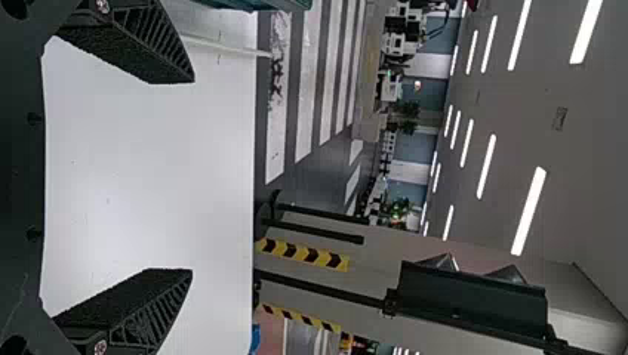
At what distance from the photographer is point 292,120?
3.114 m

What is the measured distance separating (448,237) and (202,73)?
9051mm

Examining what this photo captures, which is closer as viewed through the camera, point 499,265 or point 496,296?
point 496,296

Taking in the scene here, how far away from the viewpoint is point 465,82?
32.023 feet

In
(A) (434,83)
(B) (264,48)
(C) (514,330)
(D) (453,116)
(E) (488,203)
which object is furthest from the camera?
(A) (434,83)

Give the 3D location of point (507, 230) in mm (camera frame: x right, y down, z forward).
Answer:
(2734, 768, 4518)

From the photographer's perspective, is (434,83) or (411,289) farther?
(434,83)

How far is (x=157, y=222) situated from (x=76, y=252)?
12.1cm

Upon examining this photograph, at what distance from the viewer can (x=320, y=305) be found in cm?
274.5

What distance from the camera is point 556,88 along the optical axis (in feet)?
12.333

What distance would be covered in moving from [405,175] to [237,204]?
593.66 inches

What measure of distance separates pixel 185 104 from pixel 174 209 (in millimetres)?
163

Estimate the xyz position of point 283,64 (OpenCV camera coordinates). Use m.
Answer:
(-0.256, -0.939, 2.689)

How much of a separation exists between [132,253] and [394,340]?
268.0cm

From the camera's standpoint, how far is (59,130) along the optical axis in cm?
31.5

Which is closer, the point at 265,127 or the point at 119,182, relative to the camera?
the point at 119,182

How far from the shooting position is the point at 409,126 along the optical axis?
14584 millimetres

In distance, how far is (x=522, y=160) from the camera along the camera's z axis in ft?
14.506

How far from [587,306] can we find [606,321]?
132mm

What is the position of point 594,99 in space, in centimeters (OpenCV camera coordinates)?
(258.3, -70.4, 293.2)

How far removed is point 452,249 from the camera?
9.597 feet

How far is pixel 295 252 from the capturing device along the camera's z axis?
8.827ft

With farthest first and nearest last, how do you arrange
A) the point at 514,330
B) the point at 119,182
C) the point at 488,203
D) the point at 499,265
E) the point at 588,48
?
the point at 488,203 > the point at 588,48 > the point at 499,265 > the point at 514,330 > the point at 119,182
